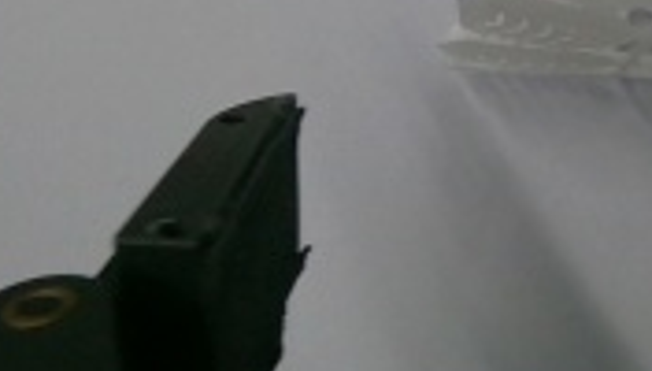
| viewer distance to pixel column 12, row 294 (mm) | 73 |
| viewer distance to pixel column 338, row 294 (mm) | 157 |
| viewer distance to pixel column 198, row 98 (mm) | 180 |
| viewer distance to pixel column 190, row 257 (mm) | 69 |
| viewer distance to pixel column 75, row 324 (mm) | 68 |
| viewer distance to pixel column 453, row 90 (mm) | 166 |
